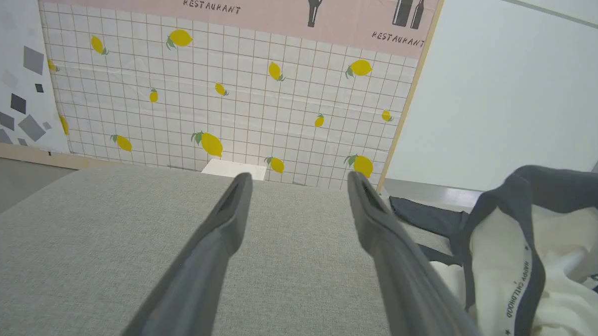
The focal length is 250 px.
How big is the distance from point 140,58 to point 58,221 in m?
0.693

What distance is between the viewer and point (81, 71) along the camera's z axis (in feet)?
2.566

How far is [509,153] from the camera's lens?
3.887ft

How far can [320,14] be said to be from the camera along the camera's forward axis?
29.14 inches

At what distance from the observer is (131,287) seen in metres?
0.215

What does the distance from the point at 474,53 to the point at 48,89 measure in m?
1.626

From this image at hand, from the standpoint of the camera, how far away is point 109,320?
0.189 m

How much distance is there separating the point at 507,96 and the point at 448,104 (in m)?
0.263

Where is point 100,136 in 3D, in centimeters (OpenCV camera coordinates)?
(-76.3, -12.3, 89.1)

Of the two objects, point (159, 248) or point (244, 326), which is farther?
point (159, 248)

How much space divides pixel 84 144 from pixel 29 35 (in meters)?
0.400

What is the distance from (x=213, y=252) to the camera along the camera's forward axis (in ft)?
0.246

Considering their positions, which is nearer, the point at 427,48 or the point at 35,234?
the point at 35,234

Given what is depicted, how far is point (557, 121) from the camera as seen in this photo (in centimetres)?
111.7

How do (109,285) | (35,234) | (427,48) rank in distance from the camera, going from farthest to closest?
(427,48) > (35,234) > (109,285)

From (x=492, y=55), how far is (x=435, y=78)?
24.1cm

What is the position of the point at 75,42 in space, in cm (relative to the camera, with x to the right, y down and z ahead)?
(-73.9, -41.6, 73.9)

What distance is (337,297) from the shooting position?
0.799 ft

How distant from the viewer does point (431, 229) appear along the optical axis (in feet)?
1.243

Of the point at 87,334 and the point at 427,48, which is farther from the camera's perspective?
the point at 427,48

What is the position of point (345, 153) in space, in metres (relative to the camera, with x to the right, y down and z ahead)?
(0.175, -0.059, 0.944)

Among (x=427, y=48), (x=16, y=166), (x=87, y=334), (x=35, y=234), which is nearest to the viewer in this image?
(x=87, y=334)

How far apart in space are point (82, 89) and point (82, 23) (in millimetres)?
221
